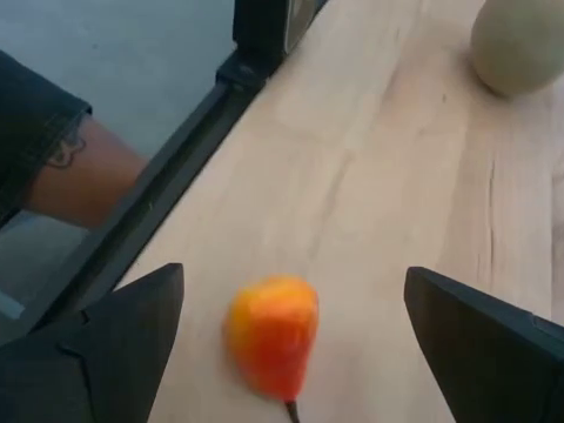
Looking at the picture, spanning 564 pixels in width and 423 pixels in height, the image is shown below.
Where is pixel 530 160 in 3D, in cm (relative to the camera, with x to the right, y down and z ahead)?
(12.6, -2.6, 19.8)

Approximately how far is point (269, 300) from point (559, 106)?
0.740ft

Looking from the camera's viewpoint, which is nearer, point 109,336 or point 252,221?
point 109,336

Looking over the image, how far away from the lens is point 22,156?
440mm

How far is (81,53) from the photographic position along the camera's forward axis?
4.258ft

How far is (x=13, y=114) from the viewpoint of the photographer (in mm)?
440

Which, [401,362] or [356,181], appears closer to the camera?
[401,362]

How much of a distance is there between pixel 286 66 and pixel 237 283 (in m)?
0.127

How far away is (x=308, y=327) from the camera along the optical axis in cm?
10.5

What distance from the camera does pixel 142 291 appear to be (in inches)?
3.27

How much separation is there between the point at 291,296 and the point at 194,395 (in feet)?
0.141

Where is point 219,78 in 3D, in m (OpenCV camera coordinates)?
(-0.032, -0.067, 0.191)

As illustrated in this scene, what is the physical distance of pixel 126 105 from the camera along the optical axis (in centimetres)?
119.5

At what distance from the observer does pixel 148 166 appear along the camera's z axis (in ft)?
0.506

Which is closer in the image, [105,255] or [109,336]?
[109,336]

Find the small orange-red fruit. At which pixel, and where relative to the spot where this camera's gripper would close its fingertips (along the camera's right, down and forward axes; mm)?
(272, 333), offset (-9, 13, -8)

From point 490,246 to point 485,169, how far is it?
0.146 ft

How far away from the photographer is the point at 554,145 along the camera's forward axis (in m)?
0.209
